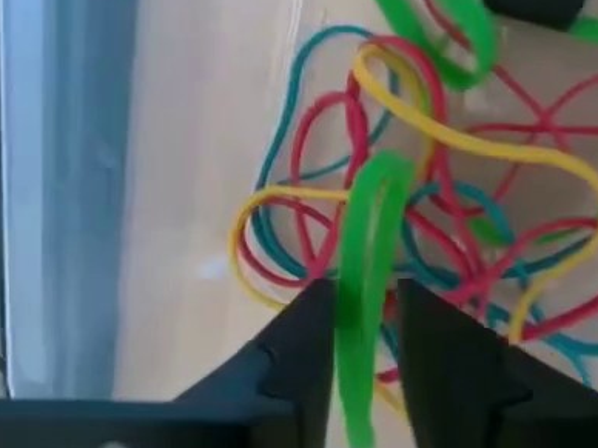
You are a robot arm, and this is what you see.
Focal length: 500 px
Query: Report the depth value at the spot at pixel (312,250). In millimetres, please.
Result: Maybe 151 millimetres.
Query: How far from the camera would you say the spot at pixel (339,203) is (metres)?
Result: 0.144 metres from the camera.
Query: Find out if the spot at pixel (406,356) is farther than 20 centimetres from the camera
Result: no
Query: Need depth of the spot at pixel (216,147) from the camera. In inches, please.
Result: I'd estimate 6.4 inches.
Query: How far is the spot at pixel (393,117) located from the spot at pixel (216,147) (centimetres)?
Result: roughly 6.1 centimetres
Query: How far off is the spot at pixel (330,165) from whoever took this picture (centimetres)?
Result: Its depth is about 14.6 centimetres.
